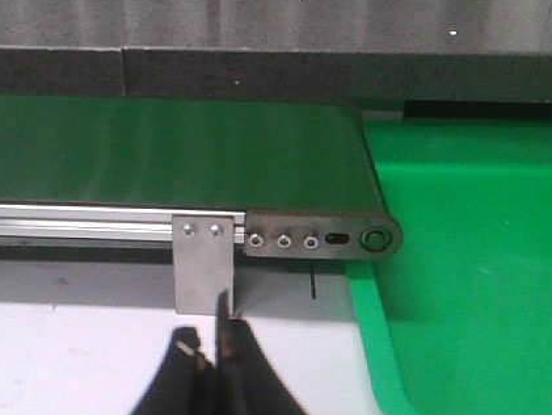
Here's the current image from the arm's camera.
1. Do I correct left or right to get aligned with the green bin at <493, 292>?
right
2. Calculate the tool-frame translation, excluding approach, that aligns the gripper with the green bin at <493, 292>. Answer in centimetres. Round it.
right 17 cm / down 12 cm
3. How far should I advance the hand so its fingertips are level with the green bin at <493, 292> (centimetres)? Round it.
24 cm
